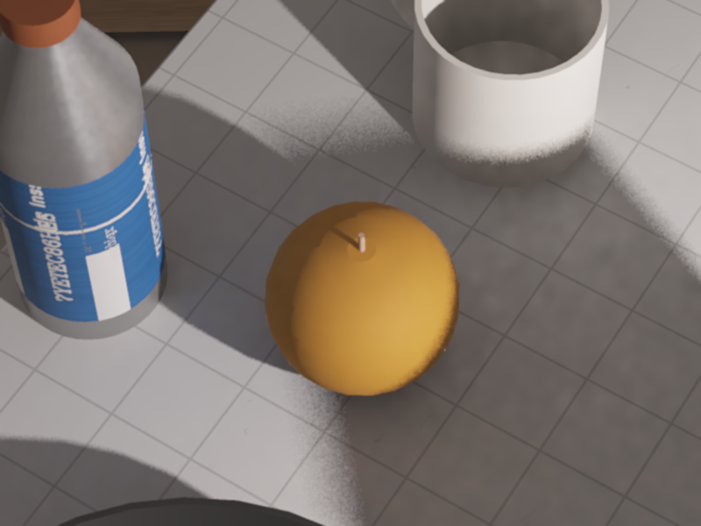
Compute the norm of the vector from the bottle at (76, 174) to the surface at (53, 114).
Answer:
about 3.0 cm
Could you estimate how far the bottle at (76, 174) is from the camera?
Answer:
about 84.5 cm
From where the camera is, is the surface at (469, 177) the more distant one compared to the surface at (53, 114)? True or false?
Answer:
true
